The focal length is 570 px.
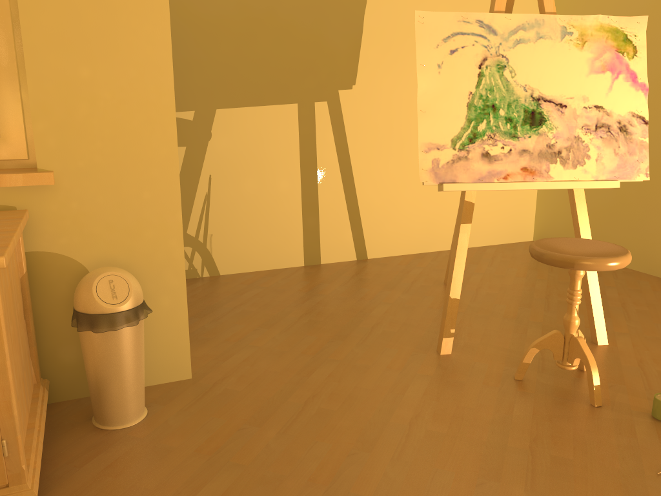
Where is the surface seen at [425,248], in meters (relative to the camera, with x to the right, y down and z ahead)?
(0.71, 0.00, 4.27)

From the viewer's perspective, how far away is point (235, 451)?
1.80m

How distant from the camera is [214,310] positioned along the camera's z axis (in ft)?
9.97

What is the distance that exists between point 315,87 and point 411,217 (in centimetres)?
117

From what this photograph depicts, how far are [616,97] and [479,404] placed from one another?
1.48 metres

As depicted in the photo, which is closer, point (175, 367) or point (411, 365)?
point (175, 367)

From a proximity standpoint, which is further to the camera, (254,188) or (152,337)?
(254,188)

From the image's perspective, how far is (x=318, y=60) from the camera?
11.9ft

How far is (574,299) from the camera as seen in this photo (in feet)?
7.02

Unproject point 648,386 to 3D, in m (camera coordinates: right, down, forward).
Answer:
(1.23, 0.54, 2.22)

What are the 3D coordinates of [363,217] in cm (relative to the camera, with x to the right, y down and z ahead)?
(23, -21, 401)

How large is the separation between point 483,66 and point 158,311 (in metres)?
1.66

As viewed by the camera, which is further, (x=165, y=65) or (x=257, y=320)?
(x=257, y=320)

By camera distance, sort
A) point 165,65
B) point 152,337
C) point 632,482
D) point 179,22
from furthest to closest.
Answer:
point 179,22
point 152,337
point 165,65
point 632,482

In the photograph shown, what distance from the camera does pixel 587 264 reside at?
76.9 inches

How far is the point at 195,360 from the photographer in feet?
8.02

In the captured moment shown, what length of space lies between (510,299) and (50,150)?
7.96 feet

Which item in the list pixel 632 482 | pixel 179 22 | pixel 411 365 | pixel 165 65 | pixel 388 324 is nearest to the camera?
pixel 632 482

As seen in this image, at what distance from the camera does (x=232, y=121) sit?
3508mm

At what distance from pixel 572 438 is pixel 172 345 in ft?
4.81

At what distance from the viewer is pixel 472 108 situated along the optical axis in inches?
95.1

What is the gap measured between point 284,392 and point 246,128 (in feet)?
6.31

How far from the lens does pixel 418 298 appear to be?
3.24 m
